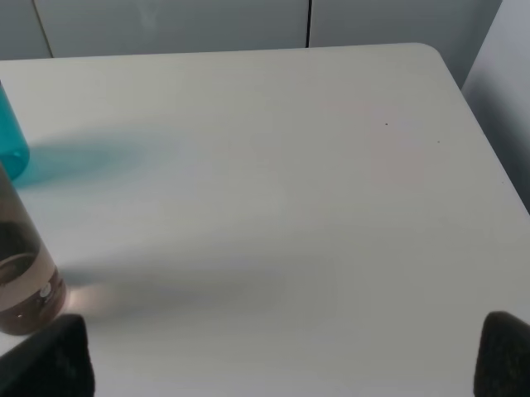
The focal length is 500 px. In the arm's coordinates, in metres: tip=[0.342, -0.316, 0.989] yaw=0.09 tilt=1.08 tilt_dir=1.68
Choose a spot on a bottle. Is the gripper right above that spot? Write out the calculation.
Bottle: pixel (31, 284)
Going straight down, the gripper lands: below the image
Offset right in the image ≈ -0.163 m
Offset up in the image ≈ 0.129 m
Image right, in the arm's axes = (cos(yaw), sin(yaw)) = (cos(0.09), sin(0.09)) = (0.996, 0.090)
Image up, in the arm's axes = (-sin(yaw), cos(yaw)) = (-0.090, 0.996)
Move = offset right · image right + offset up · image up = -0.163 · (0.996, 0.090) + 0.129 · (-0.090, 0.996) = (-0.174, 0.114) m
Target = tip + move = (0.342, -0.316) + (-0.174, 0.114) = (0.168, -0.202) m
Distance to move = √((-0.174)² + 0.114²) = 0.208 m
Lined up (within 0.02 m)? 0.208 ≥ 0.02, so no
